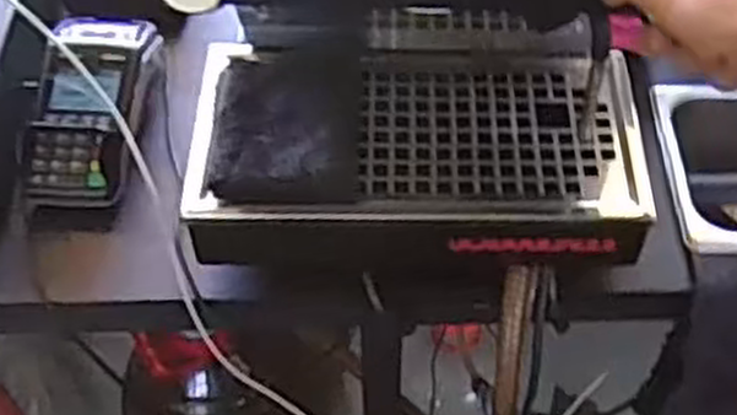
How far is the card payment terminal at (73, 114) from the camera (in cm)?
77.4
